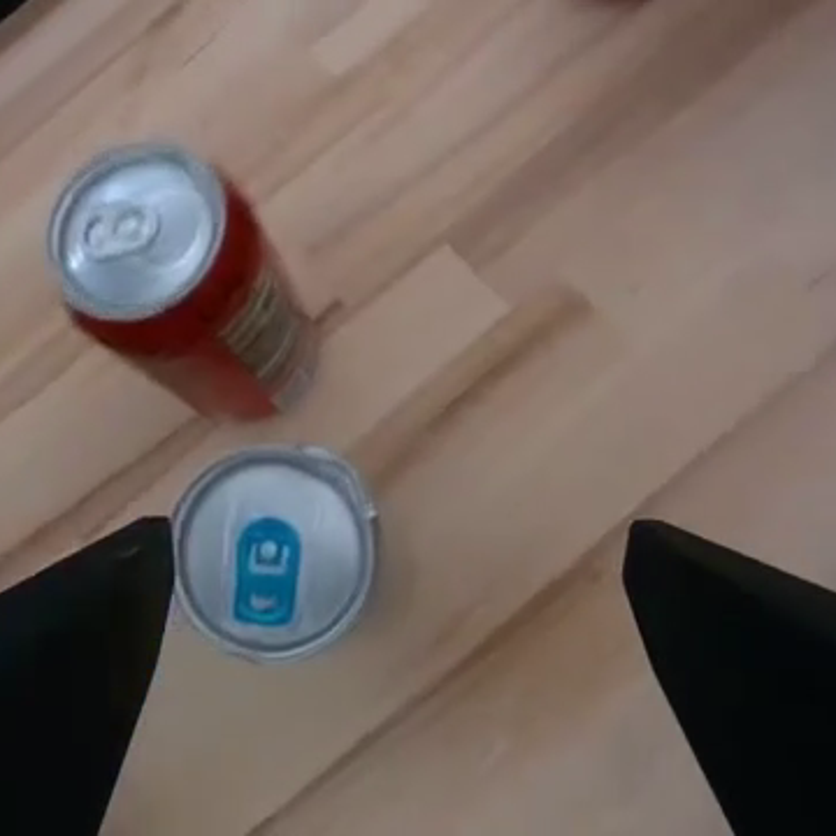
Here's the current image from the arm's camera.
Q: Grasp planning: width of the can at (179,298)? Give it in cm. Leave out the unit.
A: 5.8
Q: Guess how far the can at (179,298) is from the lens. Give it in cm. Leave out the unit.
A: 20.6
